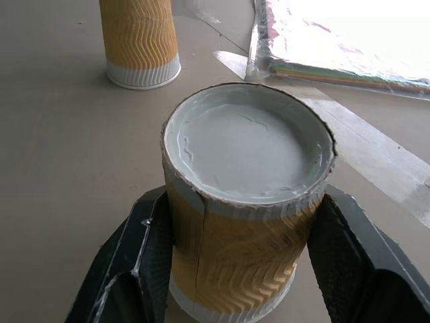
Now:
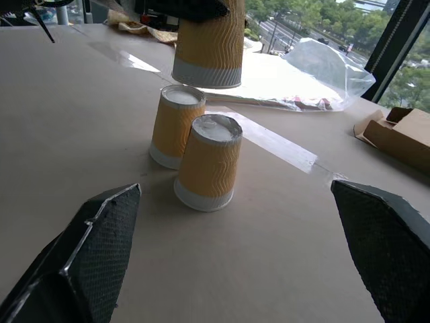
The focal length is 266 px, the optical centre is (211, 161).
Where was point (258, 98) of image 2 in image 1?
[387, 75]
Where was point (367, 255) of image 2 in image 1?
on the gripper
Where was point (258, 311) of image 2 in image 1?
out of view
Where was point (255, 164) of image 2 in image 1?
hidden
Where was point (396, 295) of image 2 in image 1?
on the gripper
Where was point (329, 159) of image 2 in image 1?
out of view
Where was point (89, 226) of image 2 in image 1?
on the gripper
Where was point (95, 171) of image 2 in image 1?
[19, 226]
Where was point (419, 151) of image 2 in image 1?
out of view
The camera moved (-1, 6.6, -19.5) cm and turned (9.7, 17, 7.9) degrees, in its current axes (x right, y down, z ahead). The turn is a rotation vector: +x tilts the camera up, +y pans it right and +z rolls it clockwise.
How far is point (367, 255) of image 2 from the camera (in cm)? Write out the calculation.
Same point in image 1: it moves with the camera, so can't triangulate
Estimated depth ≈ 7.8 cm
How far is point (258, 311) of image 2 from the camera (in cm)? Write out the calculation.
Same point in image 1: out of view, so can't triangulate
Estimated depth ≈ 20.2 cm
